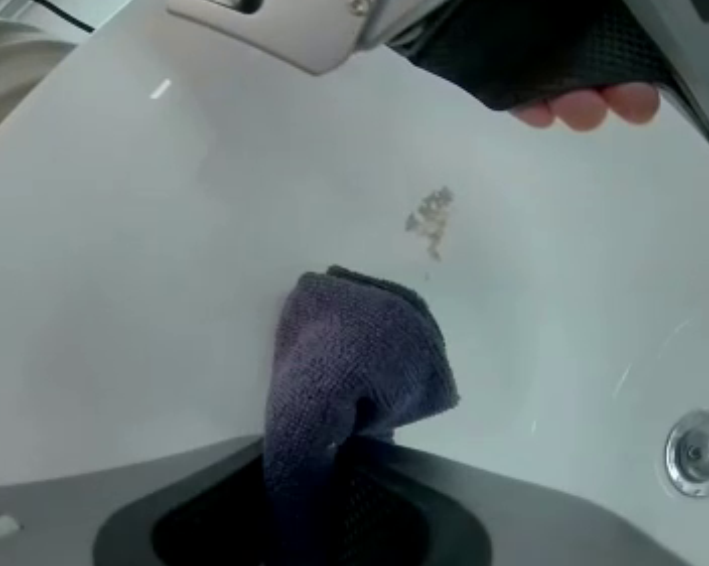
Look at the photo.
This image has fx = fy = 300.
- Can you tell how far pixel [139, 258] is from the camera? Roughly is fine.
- about 0.11m
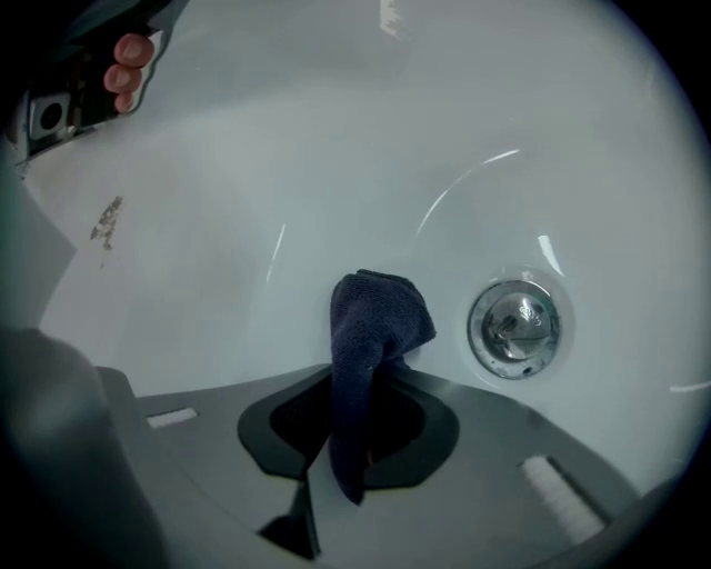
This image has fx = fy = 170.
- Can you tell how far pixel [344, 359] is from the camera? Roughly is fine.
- about 0.08m
